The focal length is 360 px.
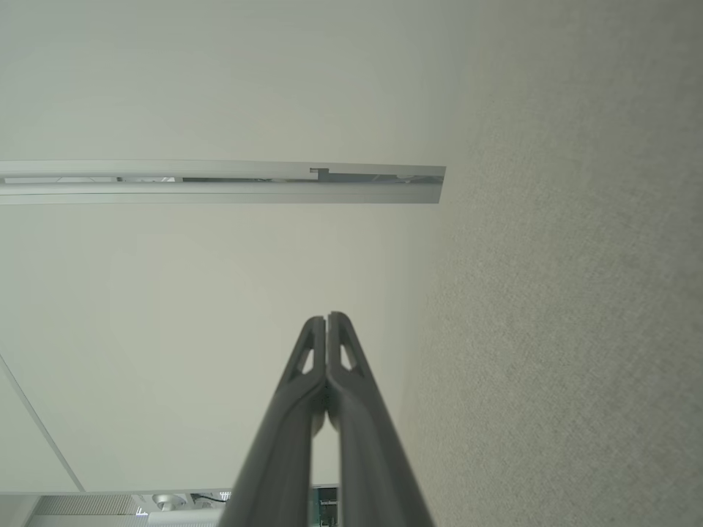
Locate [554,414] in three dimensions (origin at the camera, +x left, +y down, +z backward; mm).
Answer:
(-106, 79, -189)

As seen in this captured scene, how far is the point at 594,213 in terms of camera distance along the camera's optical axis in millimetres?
173

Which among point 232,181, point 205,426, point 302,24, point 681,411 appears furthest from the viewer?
point 205,426

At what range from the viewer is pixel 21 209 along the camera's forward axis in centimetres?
62.4

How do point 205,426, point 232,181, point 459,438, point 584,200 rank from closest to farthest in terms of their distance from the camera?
point 584,200 → point 459,438 → point 232,181 → point 205,426

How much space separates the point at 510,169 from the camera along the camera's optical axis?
0.829ft

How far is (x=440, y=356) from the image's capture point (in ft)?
1.163

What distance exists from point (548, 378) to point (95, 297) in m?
0.821

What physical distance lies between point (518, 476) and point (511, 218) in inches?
6.30

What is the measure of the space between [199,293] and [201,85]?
388 mm

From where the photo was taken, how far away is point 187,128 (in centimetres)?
61.0

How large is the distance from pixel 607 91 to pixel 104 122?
27.23 inches

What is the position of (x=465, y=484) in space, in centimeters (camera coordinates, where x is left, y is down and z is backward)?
(-9.0, 17.6, -27.9)

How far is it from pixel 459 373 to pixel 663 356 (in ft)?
0.595

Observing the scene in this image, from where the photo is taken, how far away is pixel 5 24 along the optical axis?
51.4 cm

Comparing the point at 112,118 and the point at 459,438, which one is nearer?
the point at 459,438

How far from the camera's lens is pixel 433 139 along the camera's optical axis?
66.1cm

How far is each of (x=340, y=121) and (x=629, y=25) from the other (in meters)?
0.509

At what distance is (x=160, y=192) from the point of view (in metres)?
0.645

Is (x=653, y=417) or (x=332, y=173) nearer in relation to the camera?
(x=653, y=417)

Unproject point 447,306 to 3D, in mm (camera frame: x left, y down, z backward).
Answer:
(-89, 41, -344)

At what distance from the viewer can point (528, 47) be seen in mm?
240

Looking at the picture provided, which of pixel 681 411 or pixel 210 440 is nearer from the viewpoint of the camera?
pixel 681 411
